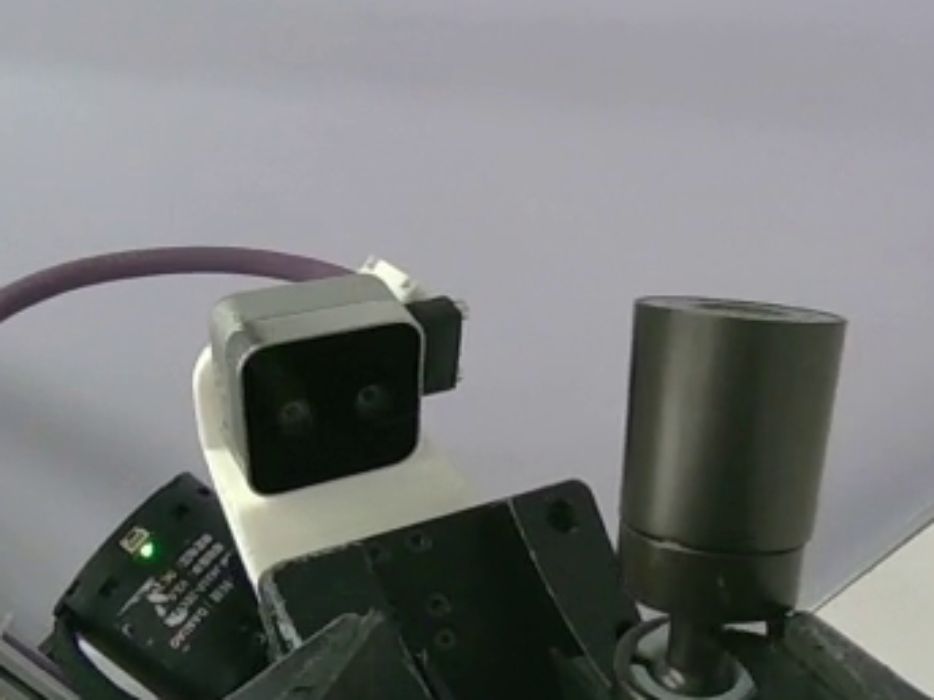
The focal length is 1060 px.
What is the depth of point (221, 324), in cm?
22.1
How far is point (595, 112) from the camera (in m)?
0.67
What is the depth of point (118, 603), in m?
0.28
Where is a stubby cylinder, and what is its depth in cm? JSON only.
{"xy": [731, 394], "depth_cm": 12.9}
